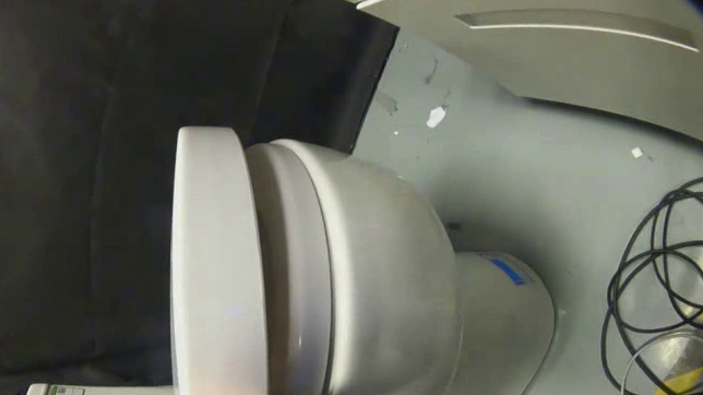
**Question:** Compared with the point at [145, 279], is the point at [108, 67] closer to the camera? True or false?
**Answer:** True

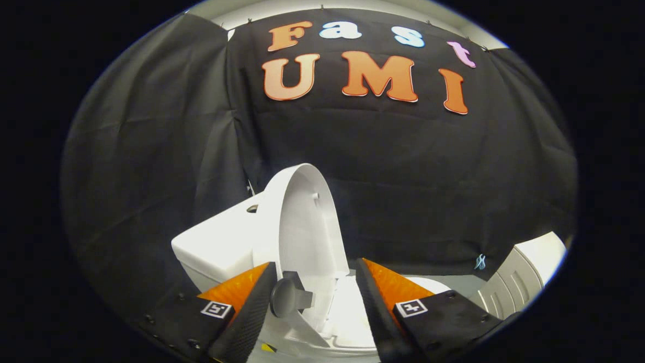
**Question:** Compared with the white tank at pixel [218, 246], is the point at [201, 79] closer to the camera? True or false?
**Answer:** False

